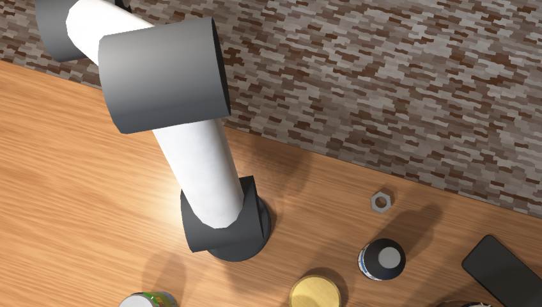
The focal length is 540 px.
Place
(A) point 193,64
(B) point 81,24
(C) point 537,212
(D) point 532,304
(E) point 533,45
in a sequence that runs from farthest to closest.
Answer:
1. (E) point 533,45
2. (C) point 537,212
3. (D) point 532,304
4. (B) point 81,24
5. (A) point 193,64

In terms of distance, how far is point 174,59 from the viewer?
0.476 meters

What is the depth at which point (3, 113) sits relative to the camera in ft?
3.337

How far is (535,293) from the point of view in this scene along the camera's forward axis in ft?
2.927

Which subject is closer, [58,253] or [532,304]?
[532,304]

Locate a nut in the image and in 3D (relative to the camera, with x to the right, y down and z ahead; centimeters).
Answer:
[384, 197], at (19.5, 7.6, 93.4)

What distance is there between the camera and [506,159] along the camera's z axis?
1.691 meters

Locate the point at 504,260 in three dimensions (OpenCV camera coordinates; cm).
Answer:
(39.0, 17.9, 90.6)

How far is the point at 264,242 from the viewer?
2.978 feet

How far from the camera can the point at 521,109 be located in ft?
5.667

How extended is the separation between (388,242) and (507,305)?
0.813ft

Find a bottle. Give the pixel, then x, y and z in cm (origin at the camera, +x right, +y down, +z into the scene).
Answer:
(381, 259), at (16.0, 15.4, 78.5)

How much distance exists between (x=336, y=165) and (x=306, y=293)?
0.753 ft

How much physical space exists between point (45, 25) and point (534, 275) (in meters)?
0.839

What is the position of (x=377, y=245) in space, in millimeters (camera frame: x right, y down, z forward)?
(161, 139, 821)

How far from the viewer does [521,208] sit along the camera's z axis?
5.428 feet

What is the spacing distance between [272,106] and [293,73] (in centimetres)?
13.1

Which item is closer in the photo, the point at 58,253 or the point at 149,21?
the point at 58,253

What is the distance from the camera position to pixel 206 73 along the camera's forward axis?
1.567 feet
